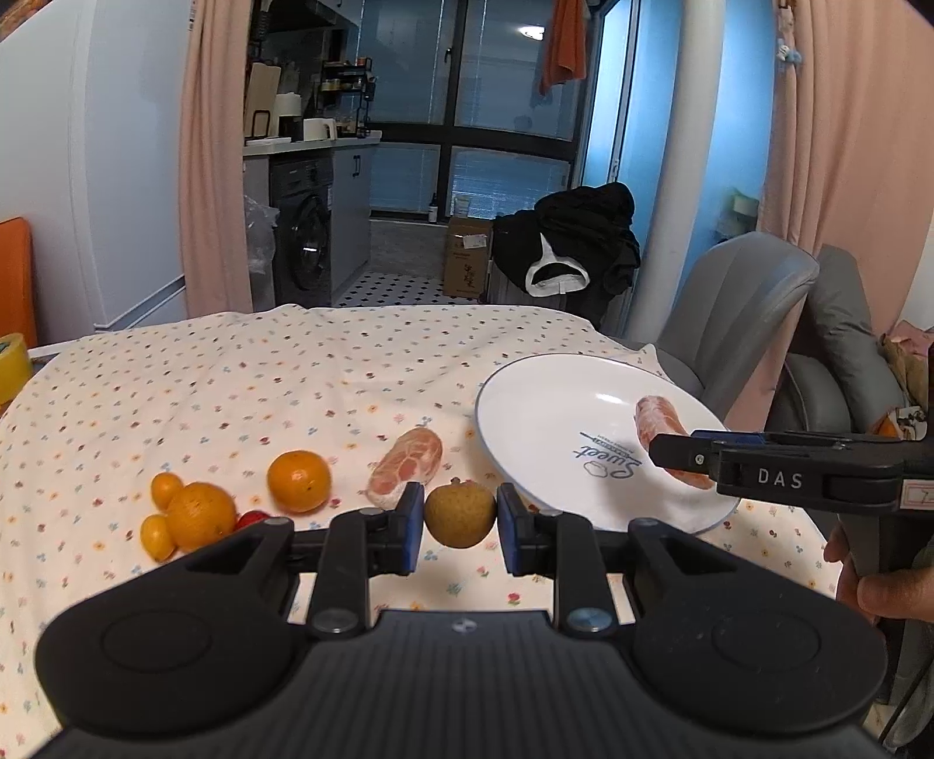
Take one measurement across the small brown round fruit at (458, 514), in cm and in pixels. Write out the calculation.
Physical size ~ 2.4 cm
Edges: (452, 547), (466, 480)
Size in pixels = sqrt((466 - 452)**2 + (547 - 480)**2) = 68 px
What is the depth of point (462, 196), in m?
2.618
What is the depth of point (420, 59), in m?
2.156
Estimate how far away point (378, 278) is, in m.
2.685
